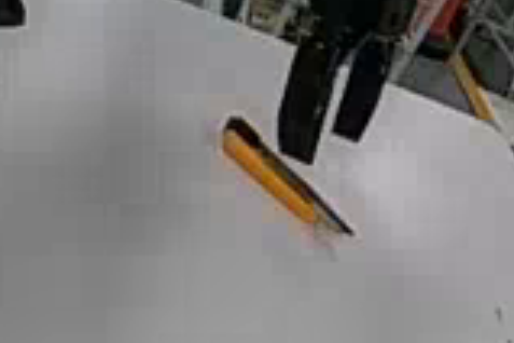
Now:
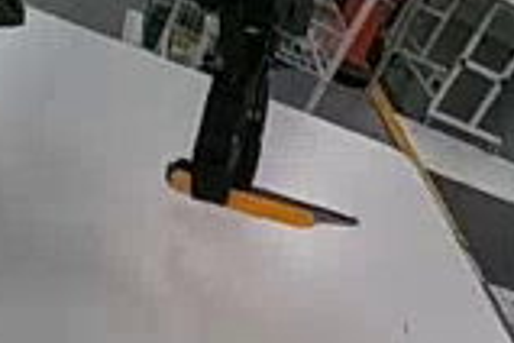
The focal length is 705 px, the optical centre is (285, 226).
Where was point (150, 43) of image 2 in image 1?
[230, 13]
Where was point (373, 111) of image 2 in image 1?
[455, 84]
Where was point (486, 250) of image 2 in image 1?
out of view
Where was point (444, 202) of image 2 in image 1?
out of view
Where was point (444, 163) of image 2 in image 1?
out of view
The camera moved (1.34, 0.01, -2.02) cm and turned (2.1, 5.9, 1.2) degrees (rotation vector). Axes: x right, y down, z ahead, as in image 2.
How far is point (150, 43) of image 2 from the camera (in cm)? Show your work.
Match in image 1: (230, 13)
Lens distortion: small
Corrected for the turn = (230, 13) rotated by (-2.1, -5.9, -1.2) degrees = (153, 40)
Disparity in x = 153 − 150 = 3 px, too small to triangulate
Depth by eye ≈ 234.8 cm
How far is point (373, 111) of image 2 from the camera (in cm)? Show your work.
Match in image 1: (455, 84)
Lens distortion: small
Corrected for the turn = (455, 84) rotated by (-2.1, -5.9, -1.2) degrees = (376, 110)
Disparity in x = 376 − 373 = 3 px, too small to triangulate
Depth by eye ≈ 343.7 cm
